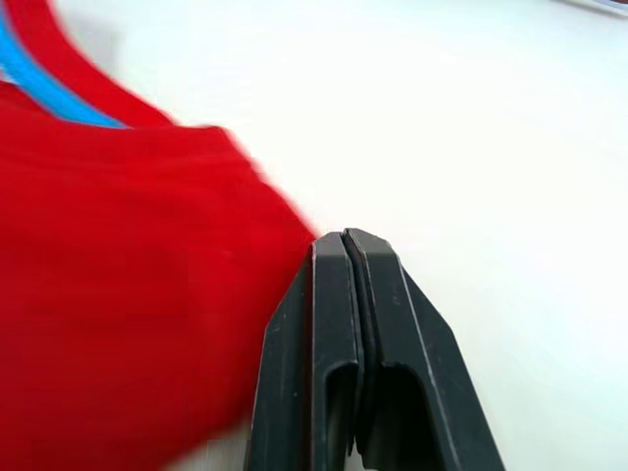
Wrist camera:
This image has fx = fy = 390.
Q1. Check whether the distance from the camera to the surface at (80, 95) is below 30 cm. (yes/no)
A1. Yes.

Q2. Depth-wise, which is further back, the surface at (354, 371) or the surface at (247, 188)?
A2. The surface at (247, 188).

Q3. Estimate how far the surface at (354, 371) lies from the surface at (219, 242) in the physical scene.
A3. 5.4 cm.

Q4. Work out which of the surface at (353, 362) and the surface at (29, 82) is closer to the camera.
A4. The surface at (353, 362).

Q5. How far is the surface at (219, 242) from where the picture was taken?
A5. 9.7 cm.

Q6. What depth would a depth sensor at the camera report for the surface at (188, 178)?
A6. 11.1 cm.

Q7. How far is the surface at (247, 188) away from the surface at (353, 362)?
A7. 6.7 cm.

